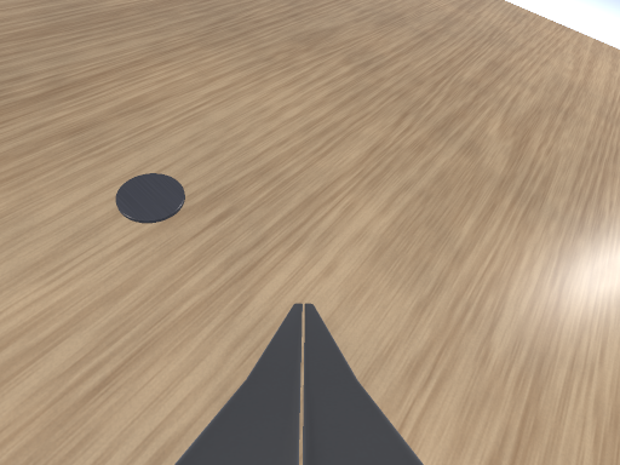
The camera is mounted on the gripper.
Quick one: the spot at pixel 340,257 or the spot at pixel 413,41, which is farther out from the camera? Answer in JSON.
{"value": "spot at pixel 413,41"}
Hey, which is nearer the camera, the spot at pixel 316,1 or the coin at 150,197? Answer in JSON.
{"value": "coin at 150,197"}
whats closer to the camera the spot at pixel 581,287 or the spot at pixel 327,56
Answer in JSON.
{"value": "spot at pixel 581,287"}
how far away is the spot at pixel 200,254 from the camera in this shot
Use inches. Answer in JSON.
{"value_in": 5.0}
